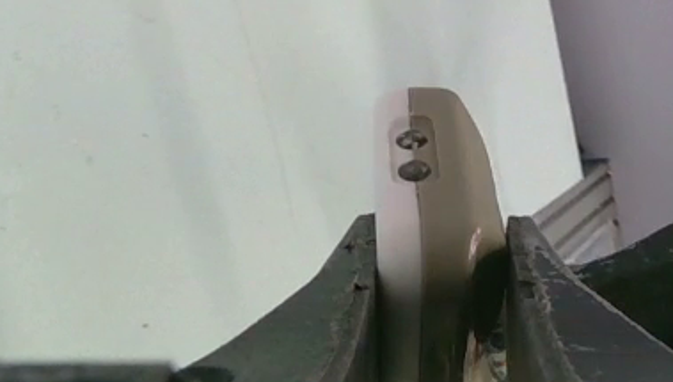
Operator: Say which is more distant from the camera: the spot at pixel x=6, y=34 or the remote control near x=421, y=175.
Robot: That would be the spot at pixel x=6, y=34.
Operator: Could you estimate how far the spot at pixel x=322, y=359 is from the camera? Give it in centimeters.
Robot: Close to 8.5 centimeters.
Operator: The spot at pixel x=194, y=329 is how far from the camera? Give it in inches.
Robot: Depth: 18.0 inches.
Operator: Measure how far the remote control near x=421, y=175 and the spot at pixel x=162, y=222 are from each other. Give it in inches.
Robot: About 13.4 inches, straight-line.
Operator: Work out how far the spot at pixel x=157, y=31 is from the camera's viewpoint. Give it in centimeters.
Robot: About 44.4 centimeters from the camera.
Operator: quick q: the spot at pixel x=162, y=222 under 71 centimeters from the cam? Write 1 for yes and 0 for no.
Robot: 1
